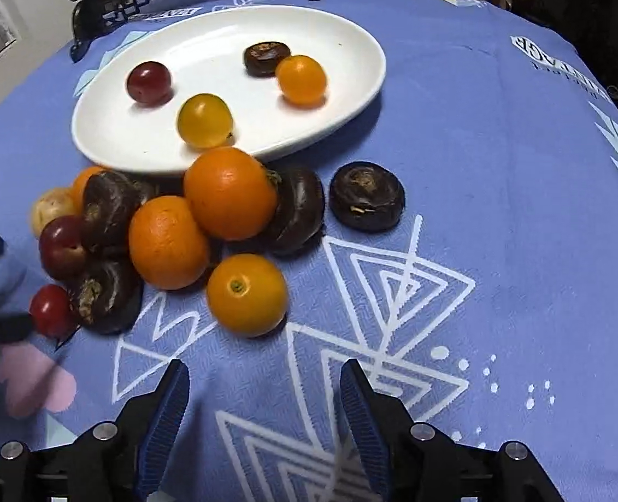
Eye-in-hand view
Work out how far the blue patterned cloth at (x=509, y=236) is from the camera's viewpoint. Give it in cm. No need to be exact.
The depth of the blue patterned cloth at (x=509, y=236) is 17 centimeters.
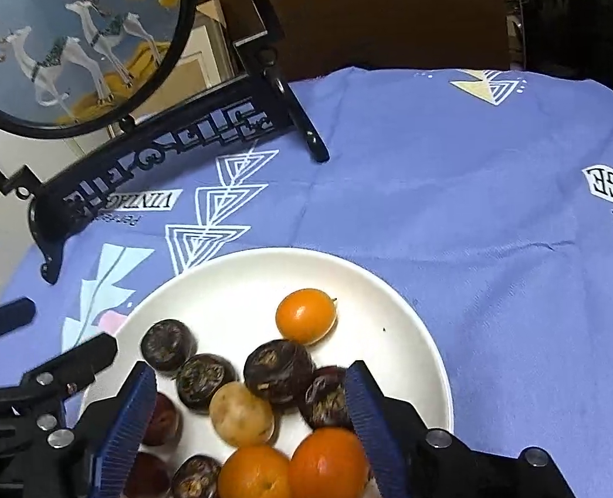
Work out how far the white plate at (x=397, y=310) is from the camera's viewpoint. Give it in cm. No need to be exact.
The depth of the white plate at (x=397, y=310) is 21 centimeters.
